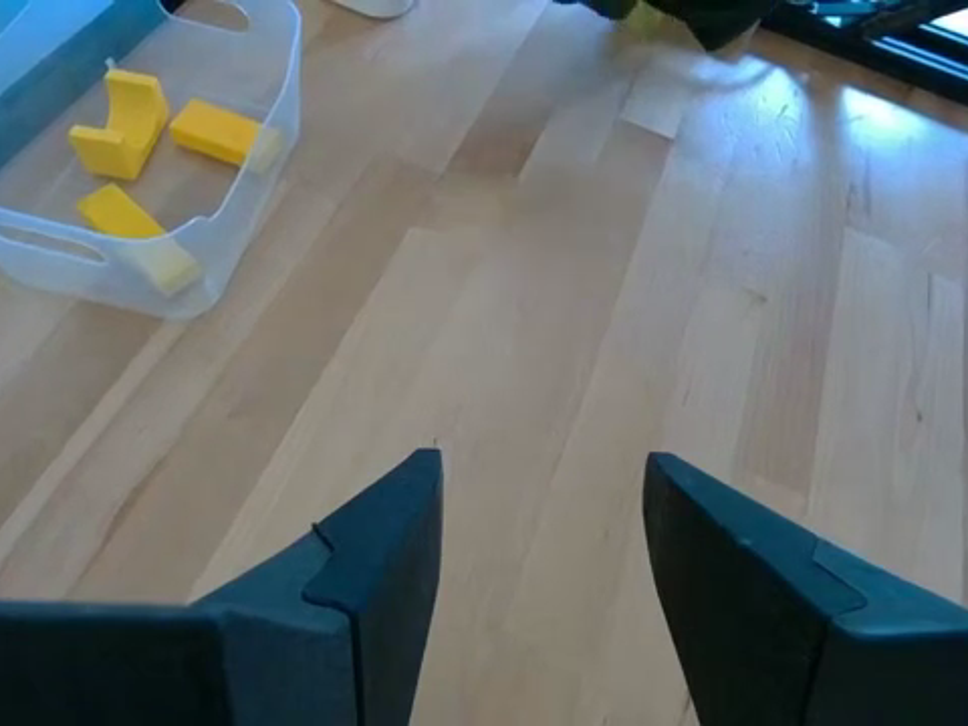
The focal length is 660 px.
the yellow block located at (113, 148) side-to-side offset relative to the gripper (meters)	0.229 left
end effector advance needed to reach the yellow block located at (113, 148) (meters)	0.303
EE-frame vertical error the yellow block located at (113, 148) (meters)	0.048 up
